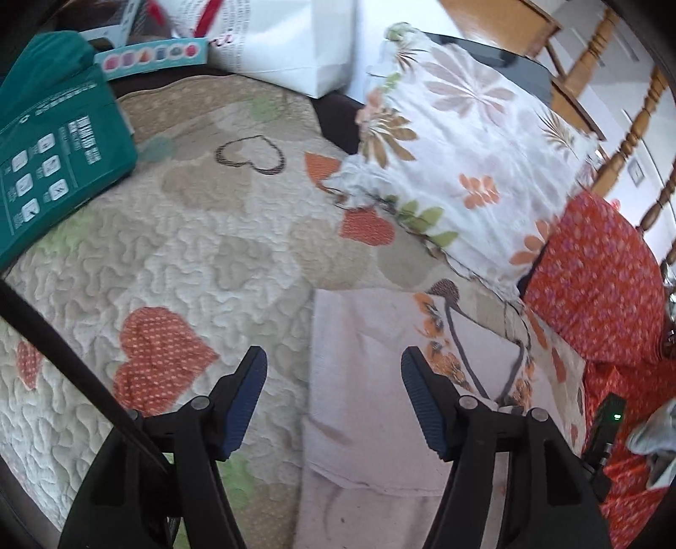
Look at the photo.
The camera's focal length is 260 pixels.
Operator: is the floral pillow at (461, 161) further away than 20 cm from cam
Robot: yes
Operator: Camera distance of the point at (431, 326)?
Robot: 31.5 cm
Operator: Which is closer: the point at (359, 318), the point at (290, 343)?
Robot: the point at (290, 343)
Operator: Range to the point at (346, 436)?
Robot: 19.3 cm
